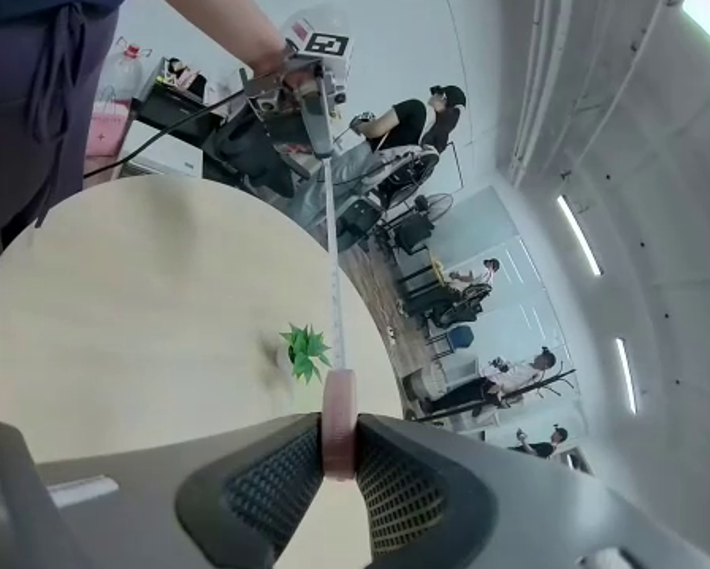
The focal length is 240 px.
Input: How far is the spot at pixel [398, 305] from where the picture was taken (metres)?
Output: ~3.815 m
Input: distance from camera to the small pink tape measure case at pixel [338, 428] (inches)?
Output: ~3.4 in
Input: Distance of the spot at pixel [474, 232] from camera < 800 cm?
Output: Yes
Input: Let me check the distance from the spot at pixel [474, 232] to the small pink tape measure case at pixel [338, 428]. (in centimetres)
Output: ~469.9 cm
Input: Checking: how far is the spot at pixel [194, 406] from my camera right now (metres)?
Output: ~0.266 m
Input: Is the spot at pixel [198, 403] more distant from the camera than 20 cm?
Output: Yes
